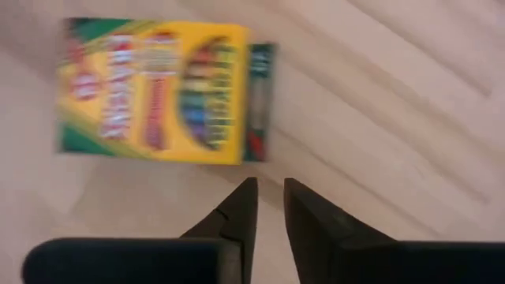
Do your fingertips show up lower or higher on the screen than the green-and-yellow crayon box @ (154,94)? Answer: The fingertips are lower in the image.
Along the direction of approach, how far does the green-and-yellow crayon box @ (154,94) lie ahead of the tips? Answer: I'd say 3.4 centimeters.
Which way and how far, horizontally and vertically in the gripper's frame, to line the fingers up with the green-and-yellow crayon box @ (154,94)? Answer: Move the gripper 5.9 centimeters left and 3.4 centimeters up.
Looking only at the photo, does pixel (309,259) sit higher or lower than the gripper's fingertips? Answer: In the photo, pixel (309,259) appears lower than the gripper's fingertips.
